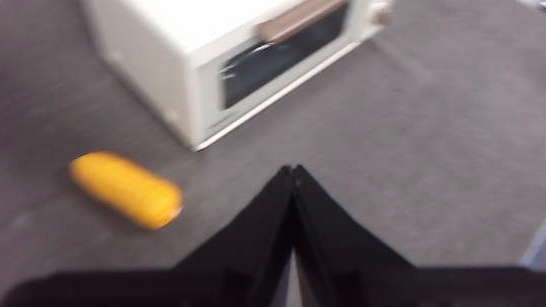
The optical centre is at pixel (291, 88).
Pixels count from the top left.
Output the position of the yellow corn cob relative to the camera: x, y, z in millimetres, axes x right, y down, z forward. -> (-195, 99, 502)
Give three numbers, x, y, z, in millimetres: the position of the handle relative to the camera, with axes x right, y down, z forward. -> (-15, -58, 455)
